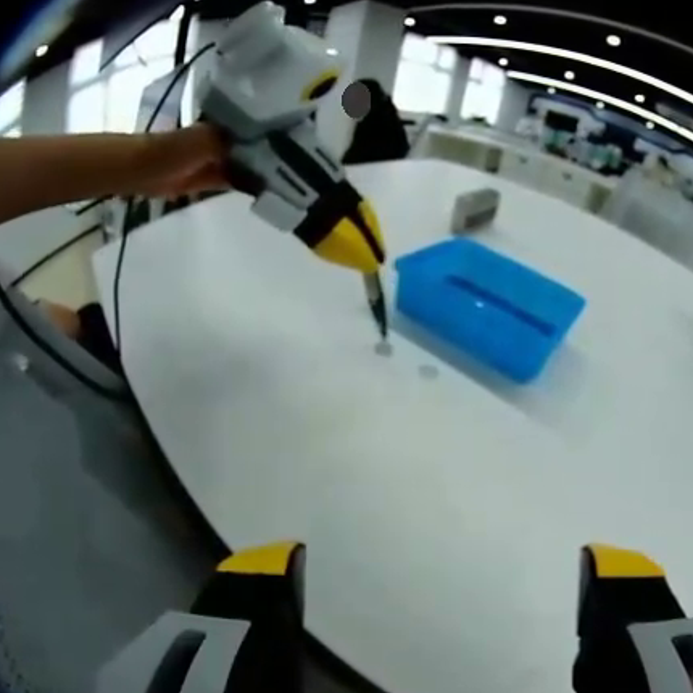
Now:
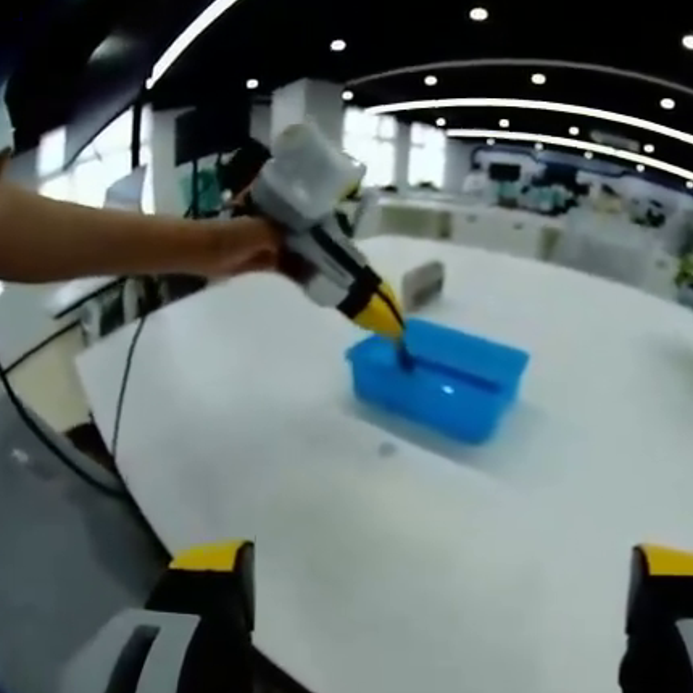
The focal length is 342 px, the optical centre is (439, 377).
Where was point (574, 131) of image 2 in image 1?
[640, 98]
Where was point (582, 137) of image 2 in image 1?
[647, 107]
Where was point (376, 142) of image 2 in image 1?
[433, 71]
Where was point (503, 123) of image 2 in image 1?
[568, 75]
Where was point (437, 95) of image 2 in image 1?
[503, 36]
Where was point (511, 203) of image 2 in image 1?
[562, 154]
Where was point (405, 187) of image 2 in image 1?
[456, 119]
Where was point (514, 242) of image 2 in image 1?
[563, 191]
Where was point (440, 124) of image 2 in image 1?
[502, 64]
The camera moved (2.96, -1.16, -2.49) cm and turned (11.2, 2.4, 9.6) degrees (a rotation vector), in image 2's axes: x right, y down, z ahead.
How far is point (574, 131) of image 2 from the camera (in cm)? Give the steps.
Match in image 1: (640, 98)
Lens distortion: too large to triangulate
Depth by eye: about 377.9 cm
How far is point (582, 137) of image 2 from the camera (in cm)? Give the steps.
Match in image 1: (647, 107)
Lens distortion: too large to triangulate
Depth by eye: about 376.4 cm
